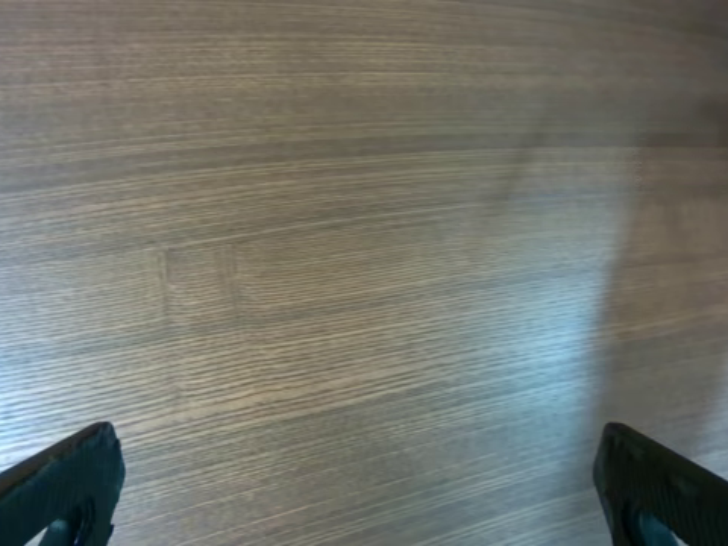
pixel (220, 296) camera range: 27.3 cm.
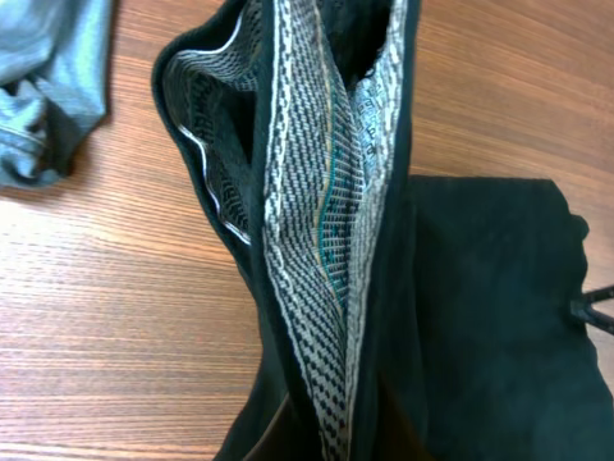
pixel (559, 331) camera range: 35.0 cm.
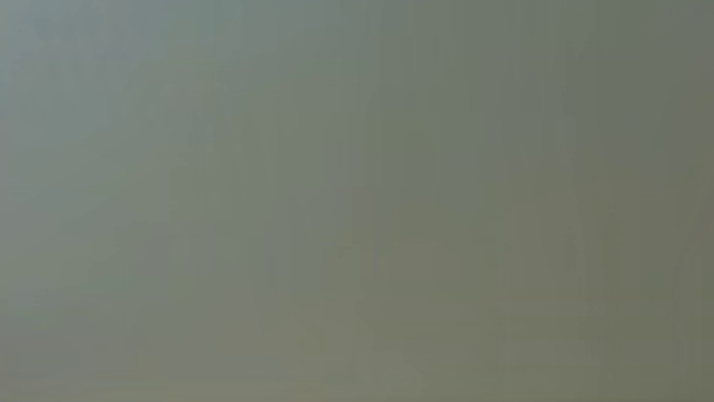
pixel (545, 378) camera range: 64.7 cm.
